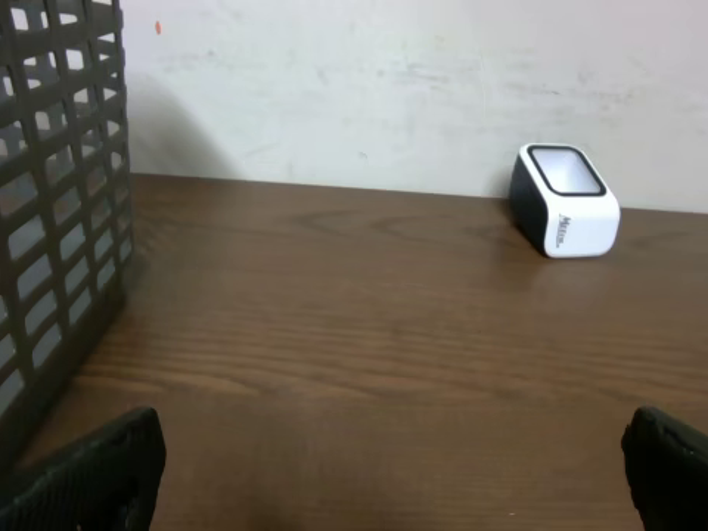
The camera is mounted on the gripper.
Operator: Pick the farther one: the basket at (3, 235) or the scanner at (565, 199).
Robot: scanner
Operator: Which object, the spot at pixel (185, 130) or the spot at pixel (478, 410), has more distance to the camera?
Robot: spot at pixel (185, 130)
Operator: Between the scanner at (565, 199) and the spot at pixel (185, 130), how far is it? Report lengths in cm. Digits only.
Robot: 43.7
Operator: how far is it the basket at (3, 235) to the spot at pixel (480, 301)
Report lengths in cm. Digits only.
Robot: 33.8
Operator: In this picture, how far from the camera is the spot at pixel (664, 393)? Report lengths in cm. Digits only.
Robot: 33.8
